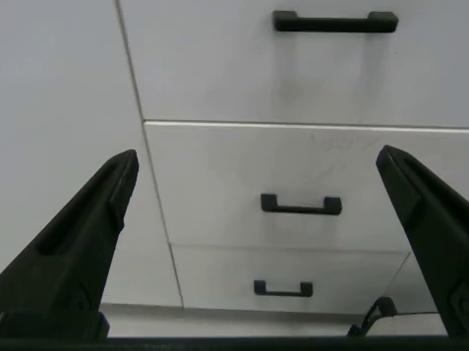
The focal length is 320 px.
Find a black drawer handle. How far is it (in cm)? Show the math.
Position in the image: (381, 21)
Opposite edges: (273, 21), (397, 22)
Size in the image = sqrt((397 - 273)**2 + (22 - 21)**2) = 124 px
Real size ~ 10.0 cm
Depth = focal length * real size / size in the image = 320 * 10.0 / 124 = 25.8 cm
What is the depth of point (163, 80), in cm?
31.9
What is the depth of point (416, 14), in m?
0.275
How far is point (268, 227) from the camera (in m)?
0.455
